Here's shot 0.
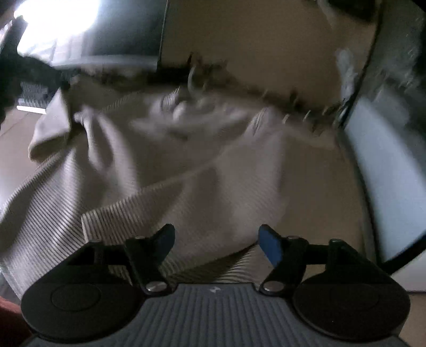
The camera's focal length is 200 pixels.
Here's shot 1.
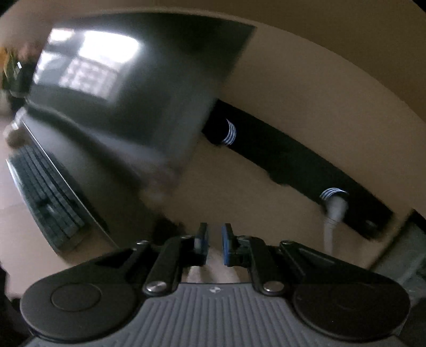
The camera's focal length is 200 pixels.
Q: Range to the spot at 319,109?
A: 29.2 cm
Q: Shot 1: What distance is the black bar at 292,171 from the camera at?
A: 33.6 cm
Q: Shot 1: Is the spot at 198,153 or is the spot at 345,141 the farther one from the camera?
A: the spot at 198,153
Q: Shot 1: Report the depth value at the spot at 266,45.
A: 29.0 cm
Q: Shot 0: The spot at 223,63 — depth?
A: 39.5 cm
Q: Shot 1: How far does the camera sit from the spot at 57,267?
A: 27.9 cm
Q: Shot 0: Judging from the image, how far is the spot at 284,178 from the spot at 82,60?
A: 45.2 cm
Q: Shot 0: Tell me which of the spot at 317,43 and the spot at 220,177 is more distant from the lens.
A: the spot at 317,43
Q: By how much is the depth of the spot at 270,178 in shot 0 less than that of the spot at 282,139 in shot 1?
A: 8.3 cm
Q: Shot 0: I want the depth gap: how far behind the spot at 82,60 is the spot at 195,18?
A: 6.2 cm
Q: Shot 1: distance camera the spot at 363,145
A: 27.6 cm
